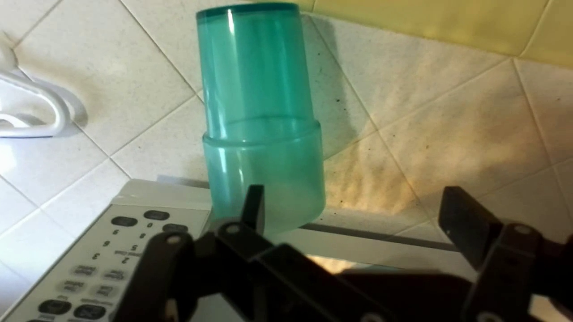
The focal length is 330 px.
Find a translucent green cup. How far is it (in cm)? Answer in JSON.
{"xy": [259, 89], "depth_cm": 20.0}
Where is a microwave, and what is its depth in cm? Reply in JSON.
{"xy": [160, 194], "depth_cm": 27.5}
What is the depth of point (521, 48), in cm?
23.7
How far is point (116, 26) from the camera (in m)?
0.248
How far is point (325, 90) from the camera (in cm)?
26.2
